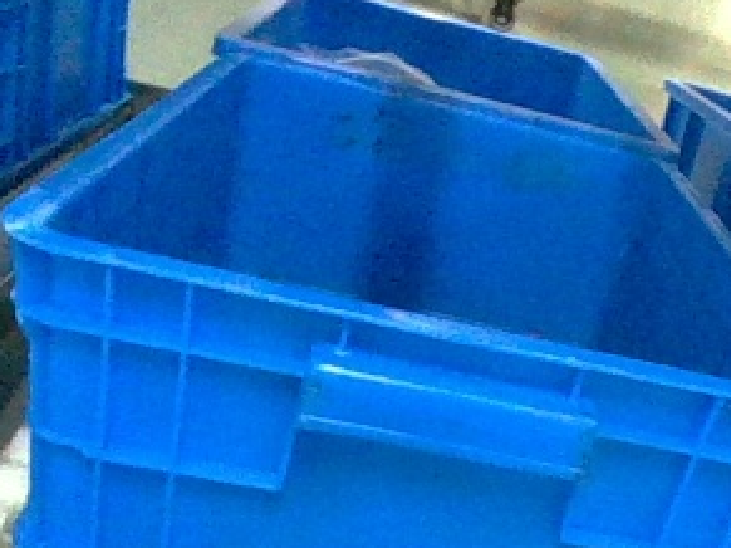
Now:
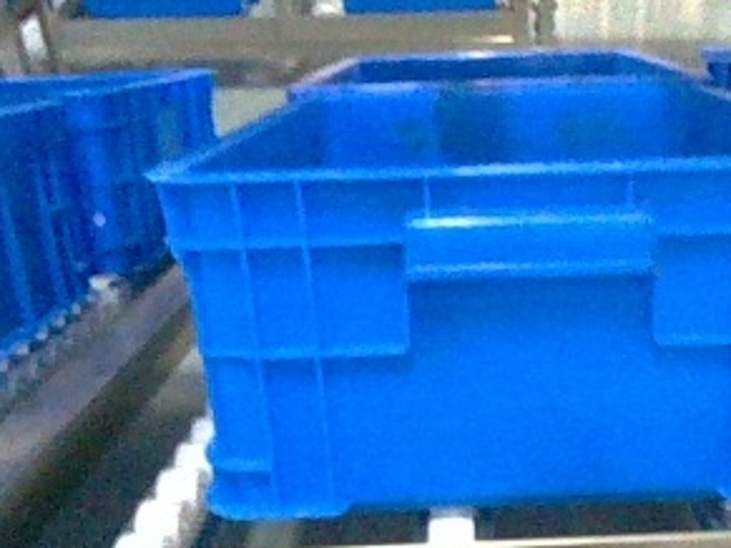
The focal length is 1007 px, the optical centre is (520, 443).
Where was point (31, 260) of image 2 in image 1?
out of view
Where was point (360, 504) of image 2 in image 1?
out of view
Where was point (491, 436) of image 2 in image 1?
out of view
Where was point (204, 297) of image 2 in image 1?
[48, 381]
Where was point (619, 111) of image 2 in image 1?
[573, 162]
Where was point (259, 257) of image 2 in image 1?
[126, 350]
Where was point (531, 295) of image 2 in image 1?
[437, 464]
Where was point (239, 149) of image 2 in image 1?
[136, 157]
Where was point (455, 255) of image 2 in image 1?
[362, 413]
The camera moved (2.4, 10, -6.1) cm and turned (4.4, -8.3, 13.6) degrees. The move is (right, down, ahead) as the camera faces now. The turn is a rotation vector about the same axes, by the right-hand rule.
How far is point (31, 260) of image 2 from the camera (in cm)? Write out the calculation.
In image 1: out of view, so can't triangulate
Depth: about 76.5 cm
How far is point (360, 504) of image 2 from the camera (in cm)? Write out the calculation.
In image 1: out of view, so can't triangulate
Depth: about 47.9 cm
